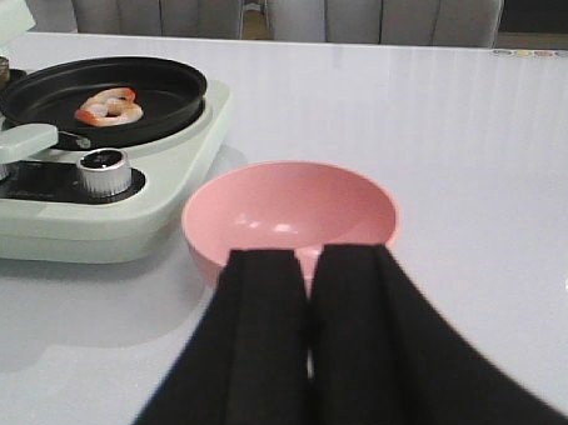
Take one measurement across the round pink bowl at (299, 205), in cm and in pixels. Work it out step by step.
True span ≈ 12.6 cm
Edges: (183, 226), (398, 218)
Apparent span = √((398 - 183)² + (226 - 218)²) = 215 px
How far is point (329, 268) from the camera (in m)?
0.104
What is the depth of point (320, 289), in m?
0.098
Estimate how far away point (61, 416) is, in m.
0.311
